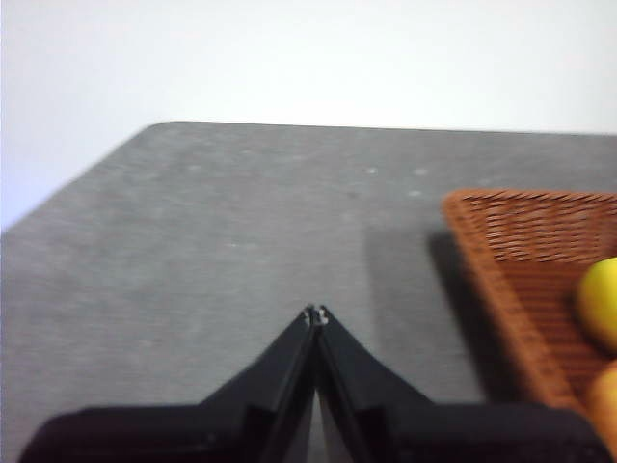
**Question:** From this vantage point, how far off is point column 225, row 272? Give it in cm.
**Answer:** Approximately 37.0 cm.

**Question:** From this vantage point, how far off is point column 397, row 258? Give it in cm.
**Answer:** Approximately 39.9 cm.

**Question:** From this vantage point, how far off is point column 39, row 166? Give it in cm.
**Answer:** Approximately 76.6 cm.

